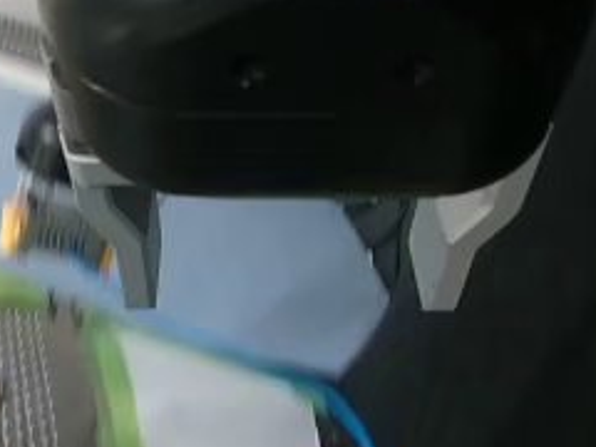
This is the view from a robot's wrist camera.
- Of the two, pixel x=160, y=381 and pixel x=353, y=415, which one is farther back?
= pixel x=353, y=415
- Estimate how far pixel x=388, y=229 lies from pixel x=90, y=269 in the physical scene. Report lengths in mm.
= 874
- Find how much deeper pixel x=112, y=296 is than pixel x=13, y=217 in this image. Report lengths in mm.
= 442
